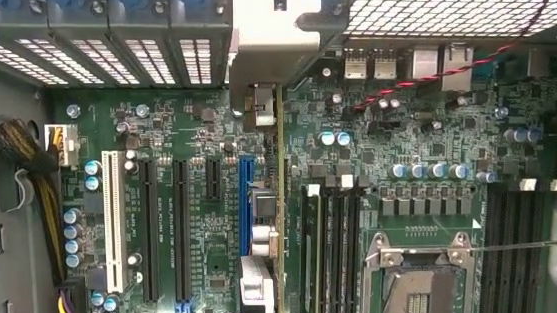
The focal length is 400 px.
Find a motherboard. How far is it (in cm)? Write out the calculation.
Pixel: (393, 181)
Opposite edges: (66, 223), (502, 219)
Apparent size = √((502 − 66)² + (223 − 219)²) = 436 px
Physical size ≈ 28.1 cm
Distance = focal length × physical size ÷ apparent size = 400 × 28.1 ÷ 436 = 25.8 cm
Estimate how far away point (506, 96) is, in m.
0.252
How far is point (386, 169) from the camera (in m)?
0.253
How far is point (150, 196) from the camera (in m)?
0.242
